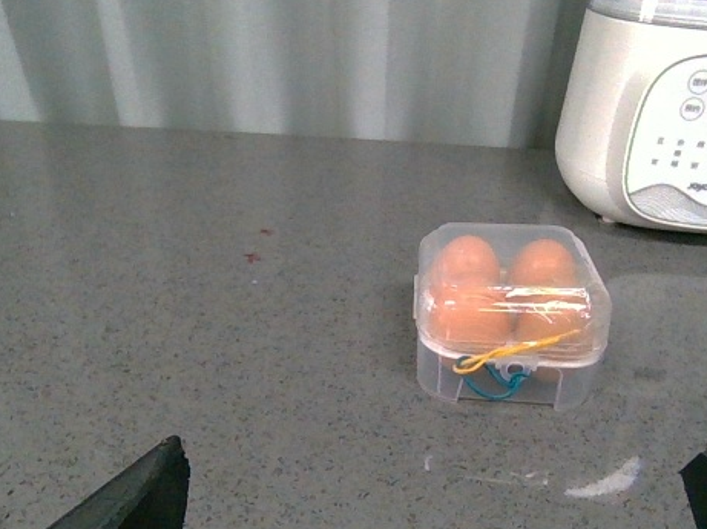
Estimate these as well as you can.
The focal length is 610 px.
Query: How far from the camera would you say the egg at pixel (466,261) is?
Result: 13.3 inches
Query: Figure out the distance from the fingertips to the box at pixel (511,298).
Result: 8.3 inches
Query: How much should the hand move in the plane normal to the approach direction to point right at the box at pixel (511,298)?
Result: Right: 2.2 inches, then down: 2.7 inches
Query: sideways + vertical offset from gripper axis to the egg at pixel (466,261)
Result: Right: 1.5 inches, then down: 2.6 inches
